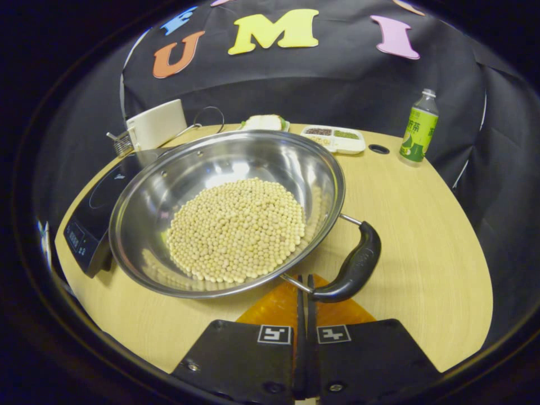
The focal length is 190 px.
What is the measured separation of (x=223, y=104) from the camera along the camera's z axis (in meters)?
0.66

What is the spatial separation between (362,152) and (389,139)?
175mm

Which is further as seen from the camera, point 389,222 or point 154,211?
point 154,211

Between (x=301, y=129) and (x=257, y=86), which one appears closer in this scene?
(x=301, y=129)

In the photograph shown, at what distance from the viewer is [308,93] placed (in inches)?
21.71

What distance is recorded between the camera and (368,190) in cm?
26.1

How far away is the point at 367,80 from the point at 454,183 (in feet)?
2.23

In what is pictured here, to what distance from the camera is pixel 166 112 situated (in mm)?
500

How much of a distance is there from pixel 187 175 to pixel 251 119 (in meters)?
0.34

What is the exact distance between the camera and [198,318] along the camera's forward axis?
0.454ft

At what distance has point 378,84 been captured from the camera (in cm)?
43.4

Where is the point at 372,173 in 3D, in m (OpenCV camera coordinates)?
(0.190, -0.064, 0.299)

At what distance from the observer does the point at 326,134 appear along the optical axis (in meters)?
0.43

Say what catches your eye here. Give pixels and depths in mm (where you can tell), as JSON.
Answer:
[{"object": "green bottle", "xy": [419, 126], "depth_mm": 242}, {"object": "cooktop", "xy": [88, 219]}, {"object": "table", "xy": [419, 236], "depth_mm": 175}, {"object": "steel pot", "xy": [211, 163], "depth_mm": 274}]

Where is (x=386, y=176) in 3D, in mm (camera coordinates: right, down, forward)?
(217, -57, 287)

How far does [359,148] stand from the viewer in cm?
35.5

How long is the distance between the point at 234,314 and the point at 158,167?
0.25 metres

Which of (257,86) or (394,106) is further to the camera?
(257,86)
